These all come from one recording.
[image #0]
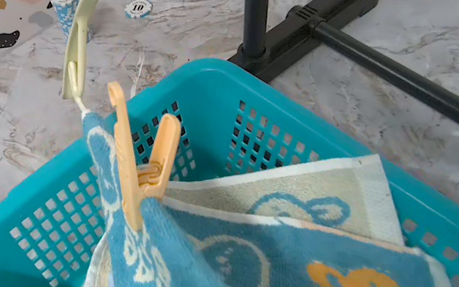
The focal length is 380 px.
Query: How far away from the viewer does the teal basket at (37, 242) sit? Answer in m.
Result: approx. 0.274 metres
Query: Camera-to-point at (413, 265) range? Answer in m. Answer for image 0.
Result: approx. 0.261 metres
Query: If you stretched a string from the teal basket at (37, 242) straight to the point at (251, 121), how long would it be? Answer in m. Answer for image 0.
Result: approx. 0.191 metres
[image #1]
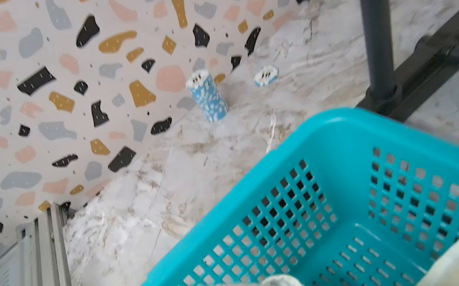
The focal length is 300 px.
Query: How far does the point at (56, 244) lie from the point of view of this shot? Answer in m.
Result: approx. 0.466 metres
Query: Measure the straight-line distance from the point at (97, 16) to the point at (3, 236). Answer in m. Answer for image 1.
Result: approx. 0.409 metres
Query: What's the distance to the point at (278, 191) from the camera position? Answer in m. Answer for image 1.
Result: approx. 0.247 metres
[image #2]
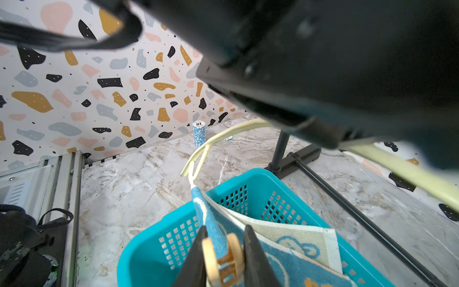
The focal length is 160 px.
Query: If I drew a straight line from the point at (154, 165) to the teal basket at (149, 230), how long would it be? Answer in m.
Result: approx. 0.251 metres
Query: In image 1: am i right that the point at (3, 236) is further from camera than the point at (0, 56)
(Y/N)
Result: Y
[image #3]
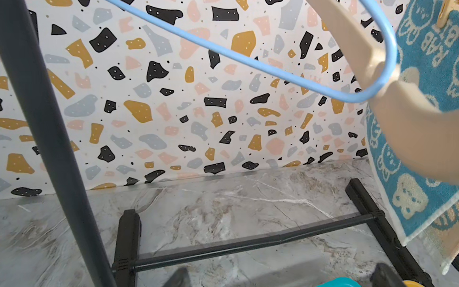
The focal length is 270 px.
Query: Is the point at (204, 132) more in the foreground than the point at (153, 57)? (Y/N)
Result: N
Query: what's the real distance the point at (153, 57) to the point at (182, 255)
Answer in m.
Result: approx. 0.353 metres
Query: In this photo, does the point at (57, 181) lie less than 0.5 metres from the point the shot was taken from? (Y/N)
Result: Y
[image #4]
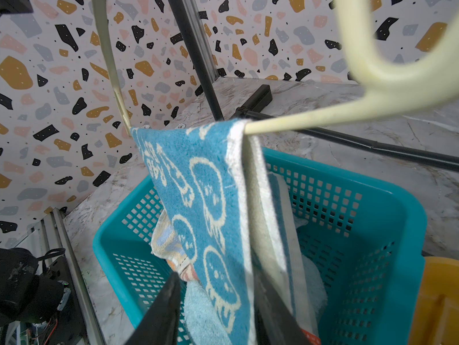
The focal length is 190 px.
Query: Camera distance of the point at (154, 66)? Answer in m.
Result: approx. 0.655 metres
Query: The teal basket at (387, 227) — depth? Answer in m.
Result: approx. 0.219 metres
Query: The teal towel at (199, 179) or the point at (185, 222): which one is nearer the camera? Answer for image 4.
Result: the teal towel at (199, 179)
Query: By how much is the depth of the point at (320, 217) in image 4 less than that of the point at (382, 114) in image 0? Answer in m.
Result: 0.149 metres
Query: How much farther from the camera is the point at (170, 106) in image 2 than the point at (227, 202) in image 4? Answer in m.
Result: 0.463 metres
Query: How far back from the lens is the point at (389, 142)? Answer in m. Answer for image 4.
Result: approx. 0.371 metres
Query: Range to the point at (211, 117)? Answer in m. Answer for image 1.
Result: approx. 0.485 metres
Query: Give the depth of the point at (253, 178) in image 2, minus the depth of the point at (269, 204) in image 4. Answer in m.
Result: 0.222 metres
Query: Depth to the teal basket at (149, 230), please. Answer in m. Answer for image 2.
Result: approx. 0.222 metres
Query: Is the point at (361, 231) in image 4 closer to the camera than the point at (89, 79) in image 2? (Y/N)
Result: Y
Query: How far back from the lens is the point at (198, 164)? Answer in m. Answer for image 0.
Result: approx. 0.373 metres
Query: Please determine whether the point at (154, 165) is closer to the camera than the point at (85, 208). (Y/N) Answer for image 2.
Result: N
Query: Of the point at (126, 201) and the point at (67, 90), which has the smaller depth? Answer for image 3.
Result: the point at (67, 90)
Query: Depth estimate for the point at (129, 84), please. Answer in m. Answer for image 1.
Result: approx. 0.543 metres
